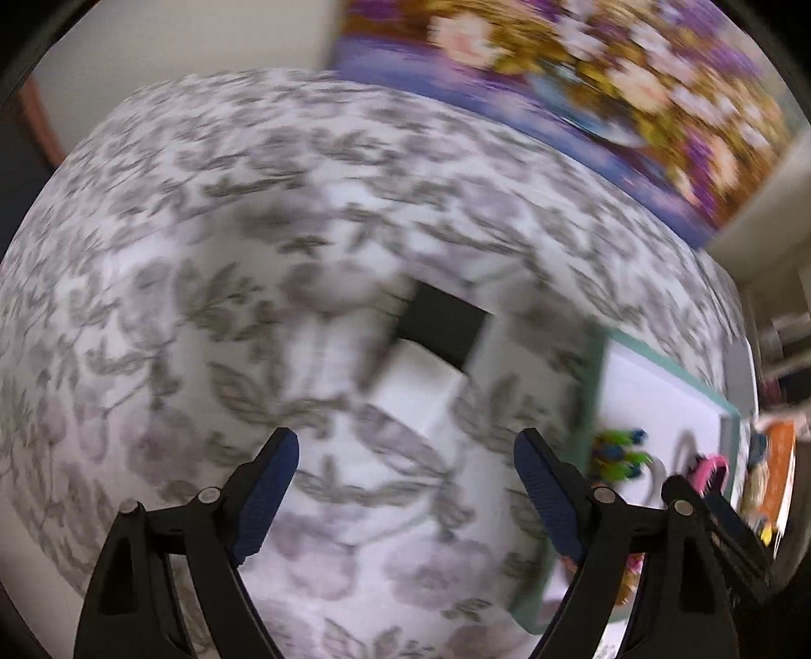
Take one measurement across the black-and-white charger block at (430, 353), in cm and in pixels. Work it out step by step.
True size ≈ 8.1 cm
Endpoints: (400, 423), (456, 297)
Size in the image = sqrt((456 - 400)^2 + (423 - 297)^2) = 138 px
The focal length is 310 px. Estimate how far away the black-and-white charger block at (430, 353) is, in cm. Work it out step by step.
Depth = focal length * true size / size in the image = 310 * 8.1 / 138 = 18.2 cm
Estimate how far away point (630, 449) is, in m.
0.16
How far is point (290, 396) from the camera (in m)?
0.18
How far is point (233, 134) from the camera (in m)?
0.24
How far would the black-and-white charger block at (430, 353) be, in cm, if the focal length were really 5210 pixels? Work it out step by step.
Depth = focal length * true size / size in the image = 5210 * 8.1 / 138 = 305.8 cm
